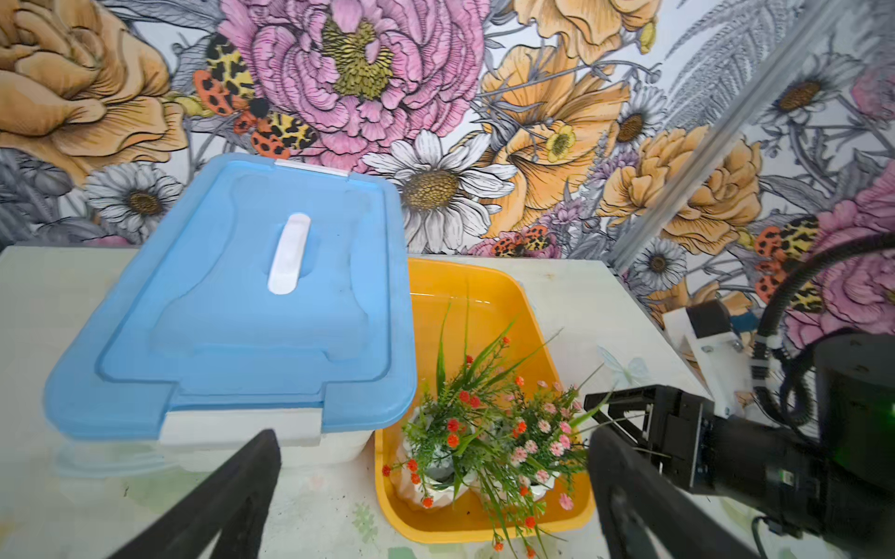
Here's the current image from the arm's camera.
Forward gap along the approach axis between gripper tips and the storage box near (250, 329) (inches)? 5.6 inches
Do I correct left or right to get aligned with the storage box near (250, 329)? Left
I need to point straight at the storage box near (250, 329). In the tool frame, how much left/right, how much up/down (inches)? Left by 5.9 inches / down by 2.6 inches
